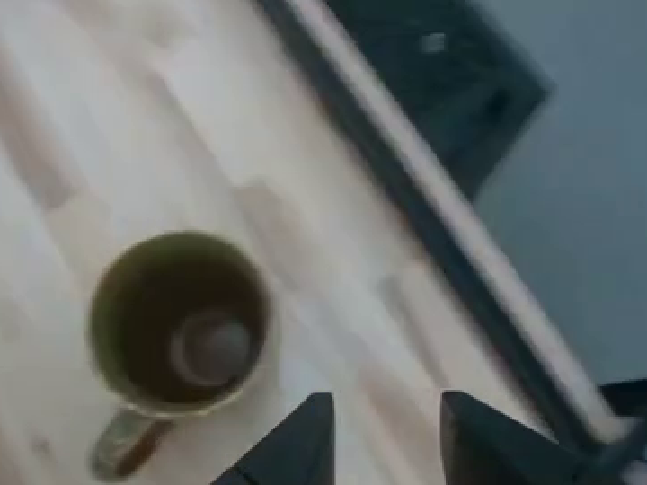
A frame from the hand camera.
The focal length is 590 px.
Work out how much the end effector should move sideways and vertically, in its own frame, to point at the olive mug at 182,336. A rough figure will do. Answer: left by 12 cm, down by 10 cm
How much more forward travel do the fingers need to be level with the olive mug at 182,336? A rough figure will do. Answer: 28 cm
